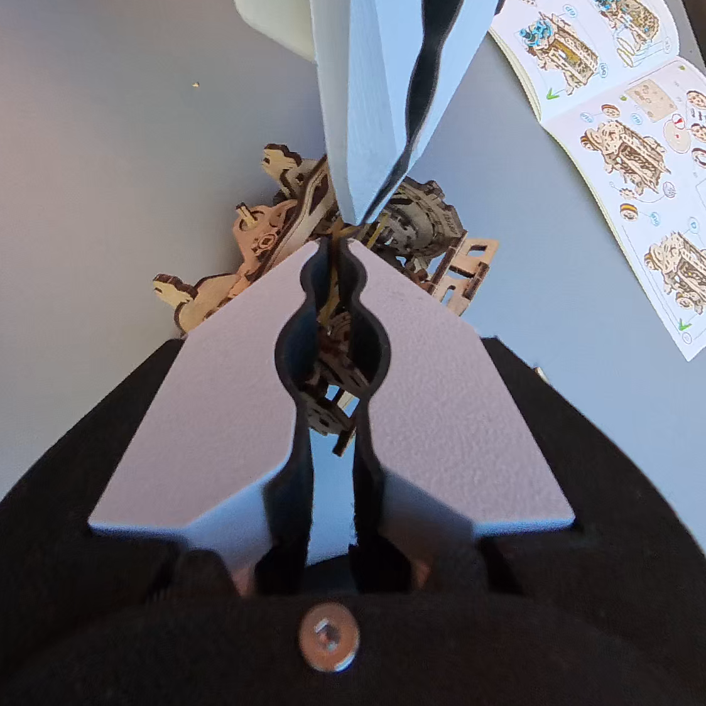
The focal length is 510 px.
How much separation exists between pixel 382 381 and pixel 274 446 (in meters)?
0.02

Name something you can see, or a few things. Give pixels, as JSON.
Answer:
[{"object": "thin yellowish strip", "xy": [335, 285]}]

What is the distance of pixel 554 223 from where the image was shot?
26.4 cm

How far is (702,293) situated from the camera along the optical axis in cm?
29.4

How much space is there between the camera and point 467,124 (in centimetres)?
25.3

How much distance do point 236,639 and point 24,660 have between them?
0.02 metres

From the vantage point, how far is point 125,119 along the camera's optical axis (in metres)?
0.19

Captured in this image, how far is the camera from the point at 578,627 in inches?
2.21

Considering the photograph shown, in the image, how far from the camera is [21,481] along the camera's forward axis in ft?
0.23

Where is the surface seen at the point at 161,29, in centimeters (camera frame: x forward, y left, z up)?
(20.1, 8.5, 14.4)

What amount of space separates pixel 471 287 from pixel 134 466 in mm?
112

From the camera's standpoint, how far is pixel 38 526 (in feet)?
0.22

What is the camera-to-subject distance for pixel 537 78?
0.863ft

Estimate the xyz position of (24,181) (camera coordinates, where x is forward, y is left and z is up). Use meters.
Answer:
(0.178, 0.124, 0.066)
